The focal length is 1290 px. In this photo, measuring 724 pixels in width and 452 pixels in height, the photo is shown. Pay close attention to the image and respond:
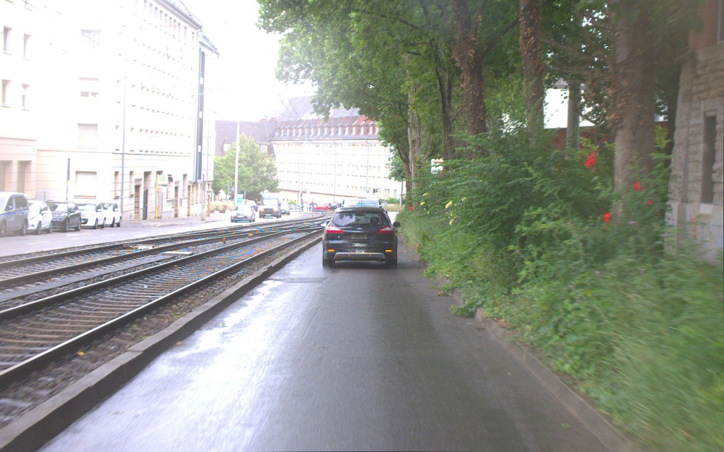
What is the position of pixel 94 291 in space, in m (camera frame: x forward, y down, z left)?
(20.55, 1.11, 4.22)

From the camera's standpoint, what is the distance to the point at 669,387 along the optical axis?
22.1 feet

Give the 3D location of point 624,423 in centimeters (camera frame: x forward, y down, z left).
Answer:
(806, 125, -165)

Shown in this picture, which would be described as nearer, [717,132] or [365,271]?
[717,132]

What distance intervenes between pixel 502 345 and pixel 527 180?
5069mm

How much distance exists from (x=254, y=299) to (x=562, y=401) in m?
11.4

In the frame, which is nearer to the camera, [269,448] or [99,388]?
[269,448]

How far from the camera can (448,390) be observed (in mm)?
10847

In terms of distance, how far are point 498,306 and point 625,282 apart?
18.7 ft

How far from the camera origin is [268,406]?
32.0 ft

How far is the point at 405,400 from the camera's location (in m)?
10.2

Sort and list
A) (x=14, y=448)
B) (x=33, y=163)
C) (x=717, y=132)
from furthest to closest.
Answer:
(x=33, y=163), (x=717, y=132), (x=14, y=448)

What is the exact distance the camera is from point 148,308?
19520 mm

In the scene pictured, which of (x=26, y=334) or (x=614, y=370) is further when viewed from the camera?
(x=26, y=334)

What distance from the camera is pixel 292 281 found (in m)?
25.5

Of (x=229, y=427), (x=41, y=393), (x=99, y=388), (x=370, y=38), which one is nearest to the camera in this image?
(x=229, y=427)

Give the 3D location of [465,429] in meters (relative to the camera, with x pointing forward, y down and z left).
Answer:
(8.99, 1.44, -0.74)

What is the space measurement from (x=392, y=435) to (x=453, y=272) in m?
16.7

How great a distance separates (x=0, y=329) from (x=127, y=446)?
7.51m

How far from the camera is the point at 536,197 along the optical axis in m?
18.7

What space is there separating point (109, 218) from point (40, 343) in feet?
182

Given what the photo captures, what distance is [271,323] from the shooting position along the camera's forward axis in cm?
1657

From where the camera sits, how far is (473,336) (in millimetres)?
15185
